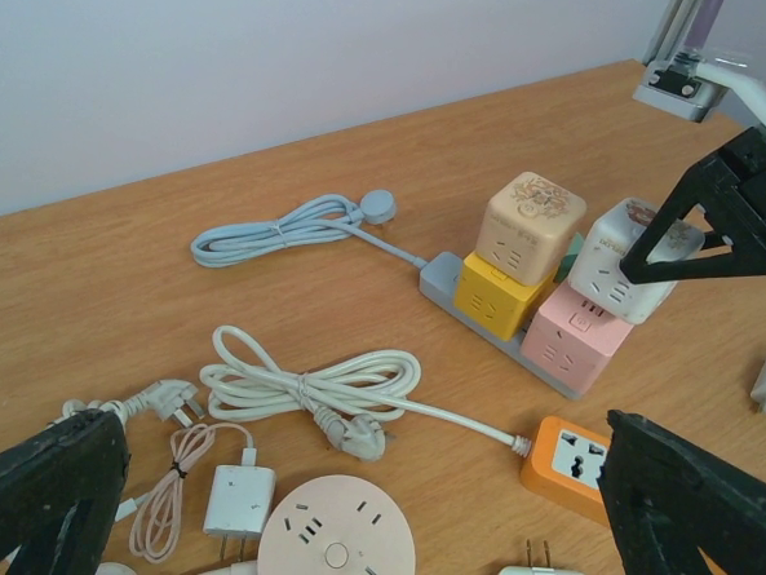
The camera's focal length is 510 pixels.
Straight-line range from the fingertips to the plug near (x=242, y=487): 29.1 cm.
The left/right gap between the gripper fingers and the beige cube near (x=532, y=219) measures 11.8 cm right.
The gap from the gripper tips to the yellow cube near (x=488, y=296) is around 32.6 cm.
